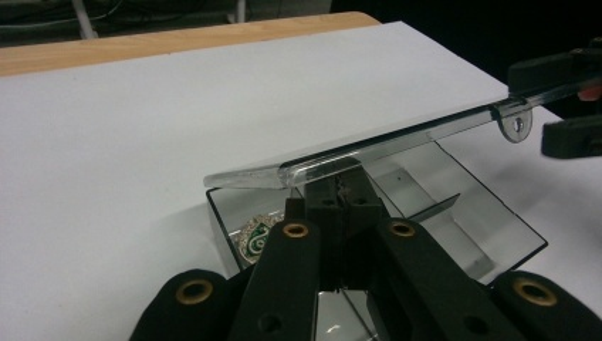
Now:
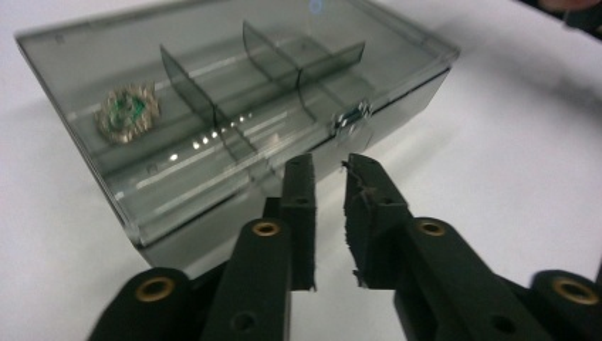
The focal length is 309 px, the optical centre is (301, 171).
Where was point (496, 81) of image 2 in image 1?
[581, 236]
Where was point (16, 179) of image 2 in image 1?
hidden
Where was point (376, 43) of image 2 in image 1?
[471, 196]
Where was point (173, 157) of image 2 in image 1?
hidden
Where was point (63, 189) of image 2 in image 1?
hidden
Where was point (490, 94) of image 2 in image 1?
[575, 251]
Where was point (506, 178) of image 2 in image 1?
out of view
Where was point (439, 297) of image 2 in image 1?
on the gripper
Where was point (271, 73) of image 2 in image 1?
hidden
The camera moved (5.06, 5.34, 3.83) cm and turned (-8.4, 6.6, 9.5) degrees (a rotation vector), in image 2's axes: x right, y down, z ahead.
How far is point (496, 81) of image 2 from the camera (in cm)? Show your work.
Same point in image 1: (581, 236)
Lens distortion: small
Corrected for the turn = (581, 236) rotated by (8.4, -6.6, -9.5) degrees = (523, 147)
Disparity in y = 147 - 81 = 66 px
Pixels from centre = 147 - 171 = -24 px
Depth = (focal length × move down - pixels from centre × move ahead) / disparity = (309 × 5.34 - (-24) × 3.83) / 66 = (1650.06 - (-91.92)) / 66 = 1741.98 / 66 = 26.4 cm
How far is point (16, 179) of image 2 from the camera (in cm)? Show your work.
Same point in image 1: hidden, so can't triangulate
Depth by eye ≈ 14.6 cm
